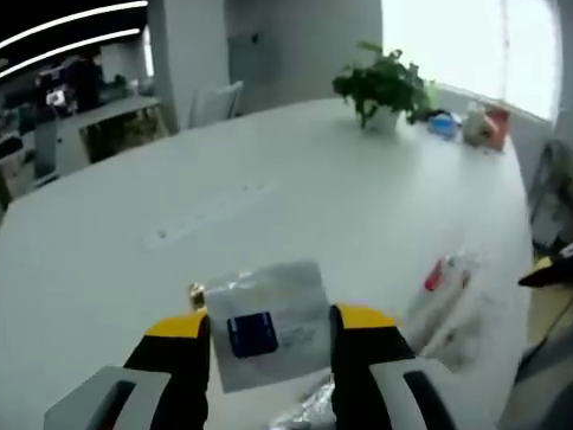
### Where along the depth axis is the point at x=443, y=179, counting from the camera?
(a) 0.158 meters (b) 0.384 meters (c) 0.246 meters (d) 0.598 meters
(d)

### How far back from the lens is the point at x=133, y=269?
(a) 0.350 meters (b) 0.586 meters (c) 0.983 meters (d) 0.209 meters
(a)

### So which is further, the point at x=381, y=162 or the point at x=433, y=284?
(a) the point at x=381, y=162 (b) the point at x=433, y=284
(a)

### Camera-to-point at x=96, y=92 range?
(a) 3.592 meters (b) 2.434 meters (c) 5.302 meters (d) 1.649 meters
(b)

